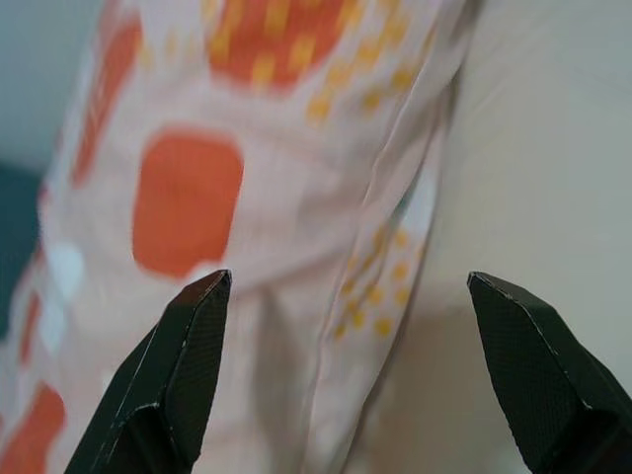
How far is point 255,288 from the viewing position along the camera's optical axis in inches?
6.44

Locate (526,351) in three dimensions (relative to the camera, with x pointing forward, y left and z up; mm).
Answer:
(84, -45, -25)

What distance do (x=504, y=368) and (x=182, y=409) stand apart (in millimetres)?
73

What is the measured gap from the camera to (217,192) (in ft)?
0.539

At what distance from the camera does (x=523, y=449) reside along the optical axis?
0.084 m

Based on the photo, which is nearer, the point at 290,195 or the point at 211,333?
the point at 211,333

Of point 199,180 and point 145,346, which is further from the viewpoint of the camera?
point 199,180

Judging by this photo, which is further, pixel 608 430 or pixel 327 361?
pixel 327 361

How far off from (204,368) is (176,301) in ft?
0.057

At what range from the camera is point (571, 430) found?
0.233 feet

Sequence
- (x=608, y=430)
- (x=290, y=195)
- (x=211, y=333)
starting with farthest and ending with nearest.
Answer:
(x=290, y=195)
(x=211, y=333)
(x=608, y=430)

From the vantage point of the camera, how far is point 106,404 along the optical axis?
0.069m

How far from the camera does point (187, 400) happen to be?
0.252ft

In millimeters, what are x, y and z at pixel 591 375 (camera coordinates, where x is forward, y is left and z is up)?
(72, -50, -26)

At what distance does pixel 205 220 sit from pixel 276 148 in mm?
42

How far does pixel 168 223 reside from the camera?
0.170 meters

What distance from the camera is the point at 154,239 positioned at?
0.563ft

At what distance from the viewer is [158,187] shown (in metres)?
0.172

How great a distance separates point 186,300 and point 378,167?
12.0cm

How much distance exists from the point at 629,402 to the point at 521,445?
2.6cm

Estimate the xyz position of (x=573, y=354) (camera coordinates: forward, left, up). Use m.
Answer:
(0.076, -0.049, -0.023)

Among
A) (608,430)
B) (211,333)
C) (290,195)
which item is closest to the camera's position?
(608,430)
